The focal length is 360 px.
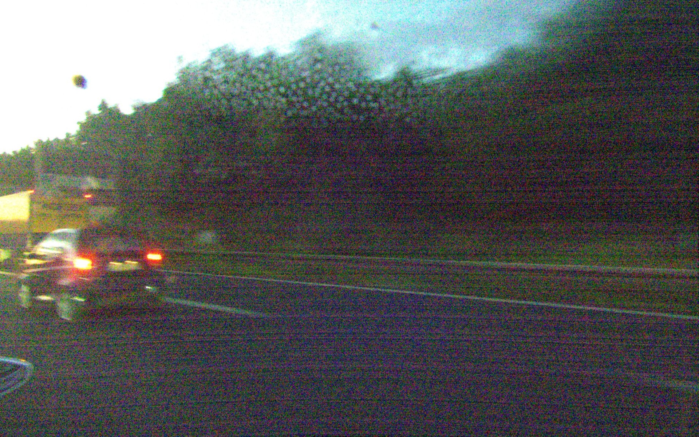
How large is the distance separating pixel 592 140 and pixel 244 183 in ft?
60.3

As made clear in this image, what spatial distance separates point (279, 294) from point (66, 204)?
32.3 ft

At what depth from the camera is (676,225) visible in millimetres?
10507

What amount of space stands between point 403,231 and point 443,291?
6737 millimetres

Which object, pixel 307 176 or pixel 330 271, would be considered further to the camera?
pixel 307 176

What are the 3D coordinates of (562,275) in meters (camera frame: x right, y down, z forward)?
(4.42, 1.02, 7.45)

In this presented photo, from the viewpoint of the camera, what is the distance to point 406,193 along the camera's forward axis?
17.7 meters

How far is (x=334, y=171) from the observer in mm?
16846

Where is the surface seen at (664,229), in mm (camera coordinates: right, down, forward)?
(9297, 137, 10543)

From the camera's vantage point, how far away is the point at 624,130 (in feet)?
39.5

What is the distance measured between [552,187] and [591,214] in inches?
61.8

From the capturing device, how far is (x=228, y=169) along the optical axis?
84.1ft

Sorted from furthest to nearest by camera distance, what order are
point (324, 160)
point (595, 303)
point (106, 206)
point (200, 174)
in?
point (106, 206), point (200, 174), point (324, 160), point (595, 303)

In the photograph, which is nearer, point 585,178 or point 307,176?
point 585,178

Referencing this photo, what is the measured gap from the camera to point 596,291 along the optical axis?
7805 millimetres

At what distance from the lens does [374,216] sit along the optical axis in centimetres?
1555

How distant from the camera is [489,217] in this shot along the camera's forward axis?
1372 cm

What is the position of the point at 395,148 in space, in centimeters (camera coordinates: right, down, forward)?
(216, -346, 1670)

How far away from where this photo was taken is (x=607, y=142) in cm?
1209

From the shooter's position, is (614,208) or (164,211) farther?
(164,211)

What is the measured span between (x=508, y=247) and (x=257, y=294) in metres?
8.08

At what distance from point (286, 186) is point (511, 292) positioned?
17.8 meters

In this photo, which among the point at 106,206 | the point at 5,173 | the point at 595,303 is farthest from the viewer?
the point at 5,173
